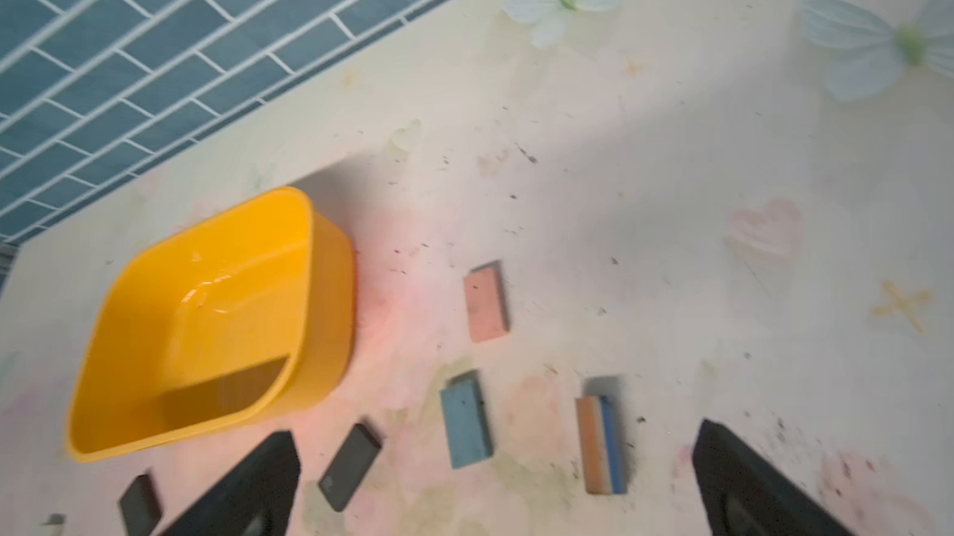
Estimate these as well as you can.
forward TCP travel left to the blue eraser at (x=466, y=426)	4.3 inches
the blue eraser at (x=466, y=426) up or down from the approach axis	Down
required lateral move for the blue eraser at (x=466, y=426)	Left
